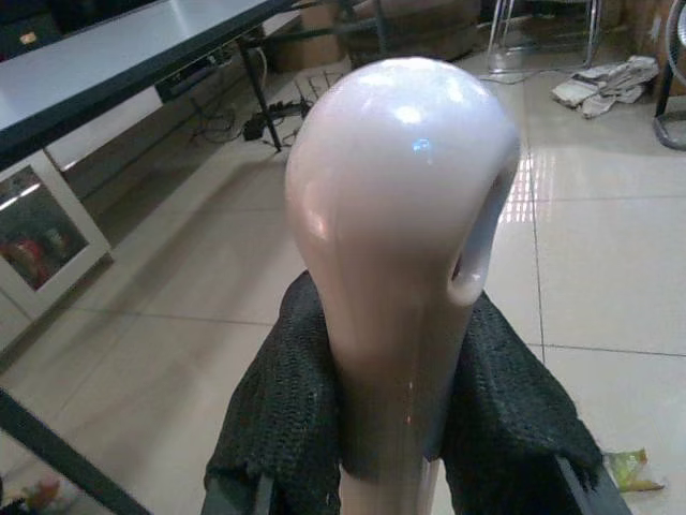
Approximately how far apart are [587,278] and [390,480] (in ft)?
3.18

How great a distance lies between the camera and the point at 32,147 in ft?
1.40

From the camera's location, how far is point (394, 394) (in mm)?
62

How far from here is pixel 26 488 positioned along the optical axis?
83.5cm

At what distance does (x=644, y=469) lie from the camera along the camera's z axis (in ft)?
2.06

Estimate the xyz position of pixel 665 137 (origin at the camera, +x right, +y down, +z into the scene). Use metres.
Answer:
(0.896, -0.338, 1.218)

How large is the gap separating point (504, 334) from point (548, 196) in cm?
121.0

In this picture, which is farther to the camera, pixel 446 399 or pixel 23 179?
pixel 23 179

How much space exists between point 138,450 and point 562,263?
954 millimetres

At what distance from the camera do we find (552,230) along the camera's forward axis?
3.439ft

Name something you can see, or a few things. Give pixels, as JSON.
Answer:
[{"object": "broom handle", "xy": [397, 193]}]

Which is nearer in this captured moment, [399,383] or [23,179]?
[399,383]

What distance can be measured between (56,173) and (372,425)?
1.43 metres

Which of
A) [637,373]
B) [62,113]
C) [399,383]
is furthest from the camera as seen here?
[637,373]

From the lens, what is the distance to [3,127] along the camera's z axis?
40.4 cm

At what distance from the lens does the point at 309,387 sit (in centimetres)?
6.2

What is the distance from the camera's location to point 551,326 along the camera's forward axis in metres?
0.85

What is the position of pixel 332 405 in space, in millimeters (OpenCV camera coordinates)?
(-2, 21, 64)
